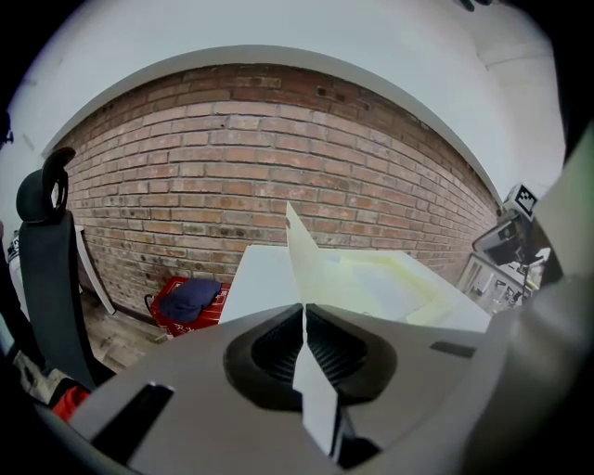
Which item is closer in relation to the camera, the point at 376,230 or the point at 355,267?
the point at 355,267

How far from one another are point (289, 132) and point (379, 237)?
2.032 feet

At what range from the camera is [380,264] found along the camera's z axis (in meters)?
0.514

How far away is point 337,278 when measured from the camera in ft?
1.347

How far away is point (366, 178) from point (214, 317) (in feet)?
2.667

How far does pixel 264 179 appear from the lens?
484mm

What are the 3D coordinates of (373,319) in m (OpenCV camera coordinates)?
(0.046, 0.052, 0.074)

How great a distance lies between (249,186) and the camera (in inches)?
19.10

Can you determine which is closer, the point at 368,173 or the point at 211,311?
the point at 211,311

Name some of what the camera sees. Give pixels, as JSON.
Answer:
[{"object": "thin cover", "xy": [303, 250]}, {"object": "black chair", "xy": [47, 278]}]

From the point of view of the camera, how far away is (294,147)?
458 millimetres

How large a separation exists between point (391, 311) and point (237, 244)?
0.578 m

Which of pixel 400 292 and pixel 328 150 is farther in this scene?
pixel 328 150

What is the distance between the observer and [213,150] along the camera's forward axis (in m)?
0.417

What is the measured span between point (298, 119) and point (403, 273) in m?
0.685

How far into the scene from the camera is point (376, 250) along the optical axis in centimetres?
66.0

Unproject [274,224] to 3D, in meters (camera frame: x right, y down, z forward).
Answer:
(-0.099, -0.046, 0.550)

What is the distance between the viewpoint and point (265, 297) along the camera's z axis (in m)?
0.308
